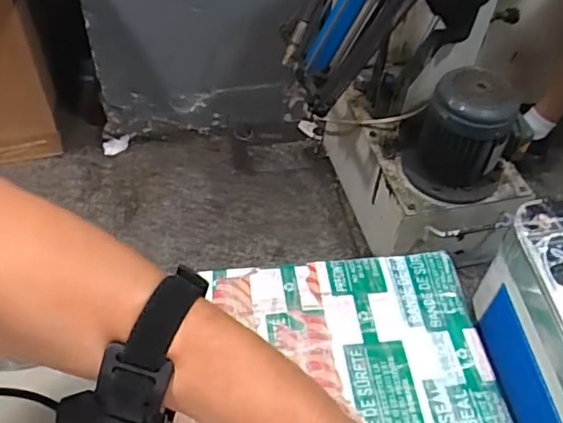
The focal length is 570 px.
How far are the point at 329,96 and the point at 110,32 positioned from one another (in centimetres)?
63.1

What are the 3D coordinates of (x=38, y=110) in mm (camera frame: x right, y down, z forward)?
(-625, -260, 1472)

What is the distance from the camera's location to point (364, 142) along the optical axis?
135.1 cm

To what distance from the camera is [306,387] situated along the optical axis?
0.987 feet

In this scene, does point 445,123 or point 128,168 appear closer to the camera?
point 445,123

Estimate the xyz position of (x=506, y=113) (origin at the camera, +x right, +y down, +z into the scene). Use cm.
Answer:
(43.8, -19.1, 111.3)

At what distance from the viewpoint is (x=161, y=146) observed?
162.5 centimetres

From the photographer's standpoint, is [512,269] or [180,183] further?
[180,183]

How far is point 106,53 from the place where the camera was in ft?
4.92

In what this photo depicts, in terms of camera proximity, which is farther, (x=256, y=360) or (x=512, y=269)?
(x=512, y=269)

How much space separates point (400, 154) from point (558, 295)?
2.757 ft

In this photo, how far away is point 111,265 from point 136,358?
5.0 centimetres

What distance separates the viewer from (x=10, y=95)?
1.46 metres

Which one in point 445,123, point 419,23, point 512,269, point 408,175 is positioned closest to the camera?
point 512,269

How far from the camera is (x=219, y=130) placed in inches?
67.09

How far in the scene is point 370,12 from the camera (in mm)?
1095

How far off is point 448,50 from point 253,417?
1057 mm

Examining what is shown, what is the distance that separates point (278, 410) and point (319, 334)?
0.740 ft

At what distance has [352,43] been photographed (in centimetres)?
115.3

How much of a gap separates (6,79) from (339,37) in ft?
2.83

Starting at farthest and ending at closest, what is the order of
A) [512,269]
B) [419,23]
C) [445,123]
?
[419,23] > [445,123] > [512,269]

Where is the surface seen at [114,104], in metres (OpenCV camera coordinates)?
(-0.470, -0.301, 1.606)

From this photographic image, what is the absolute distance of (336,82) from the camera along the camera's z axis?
3.547 ft
